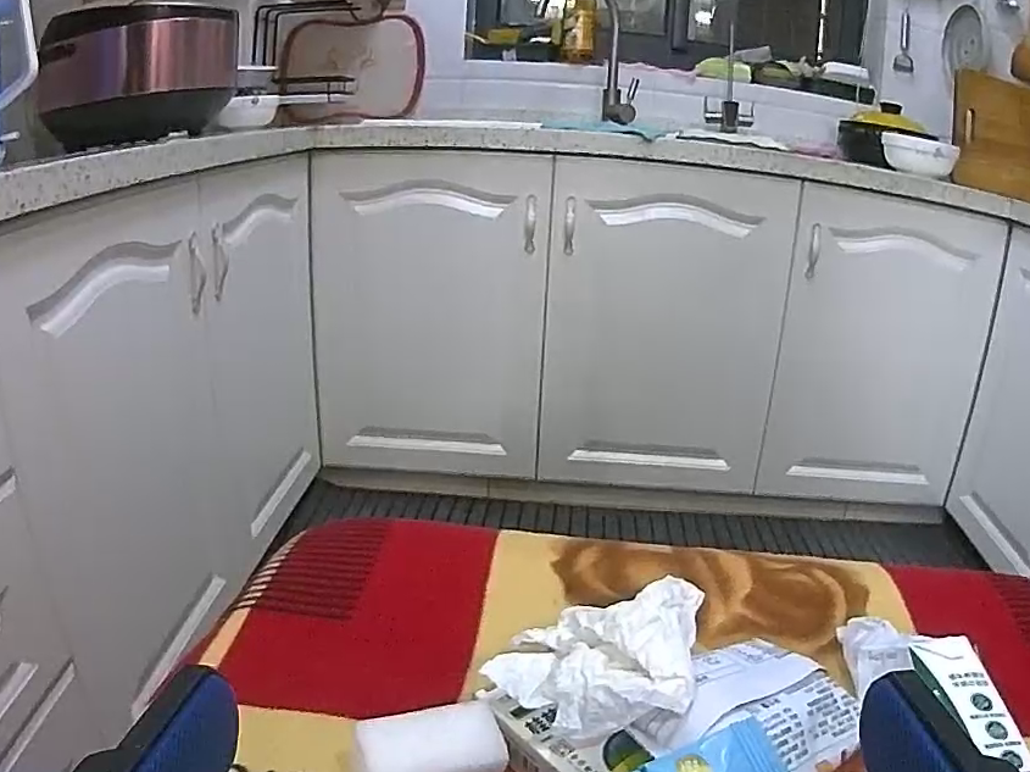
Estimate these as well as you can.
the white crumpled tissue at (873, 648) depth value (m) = 0.341
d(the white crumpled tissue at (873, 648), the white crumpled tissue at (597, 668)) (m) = 0.148
